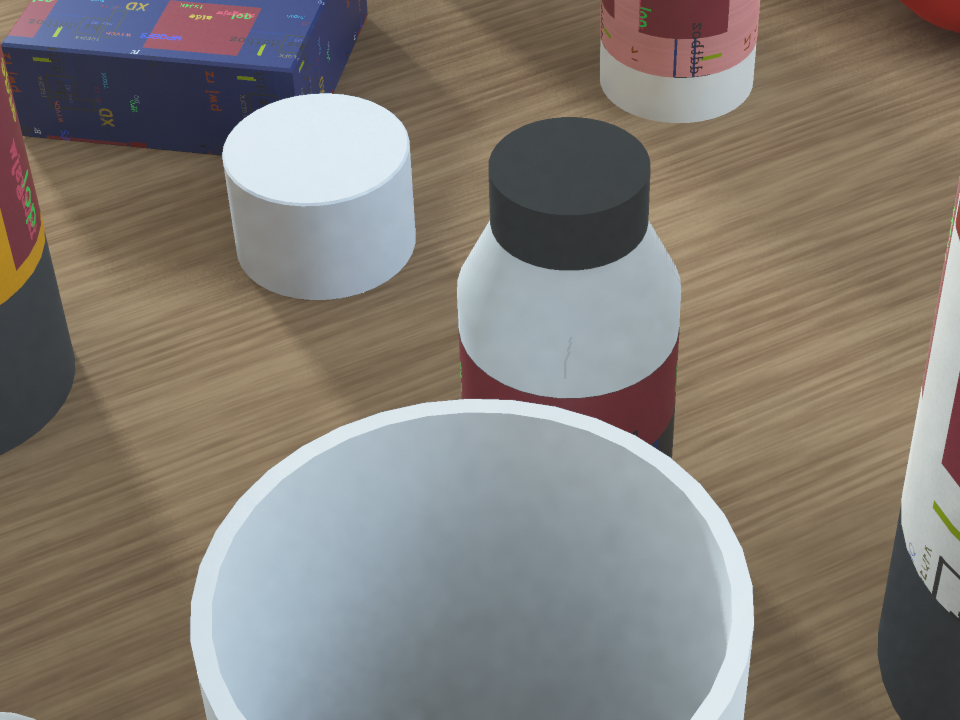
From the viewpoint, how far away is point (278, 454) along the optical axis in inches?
16.95

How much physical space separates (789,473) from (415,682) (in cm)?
12.1

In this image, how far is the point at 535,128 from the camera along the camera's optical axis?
1.173ft

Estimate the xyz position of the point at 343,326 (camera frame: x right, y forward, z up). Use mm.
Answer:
(-33, 462, 8)

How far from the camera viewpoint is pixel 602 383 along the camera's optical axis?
1.174ft

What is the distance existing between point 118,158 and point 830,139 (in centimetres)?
19.4

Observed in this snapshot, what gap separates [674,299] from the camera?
36.3cm

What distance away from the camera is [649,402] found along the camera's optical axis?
36.9 centimetres

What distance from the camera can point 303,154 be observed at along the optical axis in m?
0.463

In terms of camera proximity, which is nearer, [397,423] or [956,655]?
[397,423]

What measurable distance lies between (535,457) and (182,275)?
201 millimetres

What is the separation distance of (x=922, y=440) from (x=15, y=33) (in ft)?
0.930

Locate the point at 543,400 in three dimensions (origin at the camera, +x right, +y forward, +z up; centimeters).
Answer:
(1.2, 36.1, -0.8)

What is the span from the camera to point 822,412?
0.435m

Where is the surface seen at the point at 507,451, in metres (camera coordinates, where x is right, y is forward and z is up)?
(0.004, 0.299, -0.015)

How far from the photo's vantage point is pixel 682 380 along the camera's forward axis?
44.4 cm

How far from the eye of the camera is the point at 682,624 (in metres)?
0.298

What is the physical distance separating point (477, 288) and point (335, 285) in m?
0.112

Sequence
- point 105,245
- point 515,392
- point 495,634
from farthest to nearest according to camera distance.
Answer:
point 105,245 → point 515,392 → point 495,634

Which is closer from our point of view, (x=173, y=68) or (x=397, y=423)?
(x=397, y=423)

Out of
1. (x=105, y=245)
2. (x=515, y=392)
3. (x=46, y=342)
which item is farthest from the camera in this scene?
(x=105, y=245)

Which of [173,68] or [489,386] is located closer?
[489,386]
